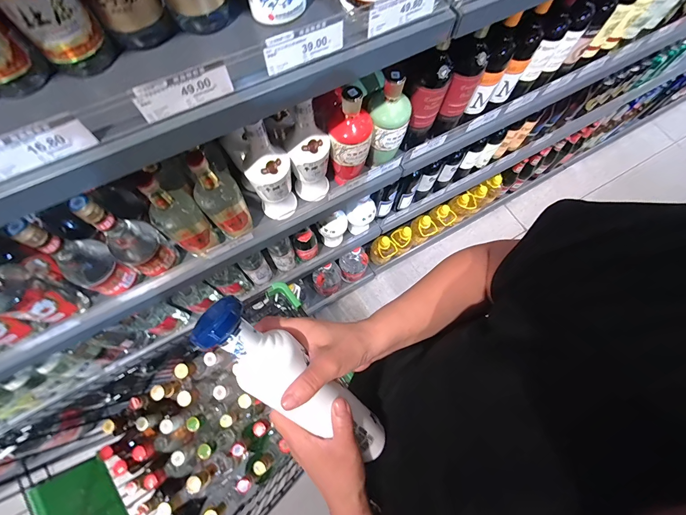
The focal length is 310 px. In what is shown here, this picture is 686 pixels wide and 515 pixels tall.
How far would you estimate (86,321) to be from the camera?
1.978 feet

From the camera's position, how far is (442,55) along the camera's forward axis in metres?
0.567

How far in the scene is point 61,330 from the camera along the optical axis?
0.588 m

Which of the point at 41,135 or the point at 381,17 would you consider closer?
the point at 41,135

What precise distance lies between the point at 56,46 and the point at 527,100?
93.9 cm

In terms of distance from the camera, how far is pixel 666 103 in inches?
67.40

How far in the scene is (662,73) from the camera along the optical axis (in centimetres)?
129.2

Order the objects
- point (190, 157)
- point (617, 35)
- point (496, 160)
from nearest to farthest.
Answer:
point (190, 157) < point (617, 35) < point (496, 160)

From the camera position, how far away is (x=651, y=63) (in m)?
1.169

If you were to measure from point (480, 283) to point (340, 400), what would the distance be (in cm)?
21.3

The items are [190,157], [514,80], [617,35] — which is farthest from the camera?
[617,35]

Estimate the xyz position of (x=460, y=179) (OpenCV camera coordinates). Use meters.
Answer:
(0.412, -0.274, 1.103)

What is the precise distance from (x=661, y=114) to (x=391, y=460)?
2.440 m

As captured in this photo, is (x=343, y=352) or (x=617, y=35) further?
(x=617, y=35)

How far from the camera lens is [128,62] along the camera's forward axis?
387 mm

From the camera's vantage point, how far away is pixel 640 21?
80.3 cm

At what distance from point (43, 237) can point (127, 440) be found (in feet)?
2.080

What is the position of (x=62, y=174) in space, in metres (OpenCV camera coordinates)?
(-0.307, -0.090, 0.342)

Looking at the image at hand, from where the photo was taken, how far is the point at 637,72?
1133mm

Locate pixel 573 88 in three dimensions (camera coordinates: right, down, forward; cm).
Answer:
(65.4, -47.9, 89.7)

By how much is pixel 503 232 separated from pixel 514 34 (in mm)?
1192

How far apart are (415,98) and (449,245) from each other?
1.090 m
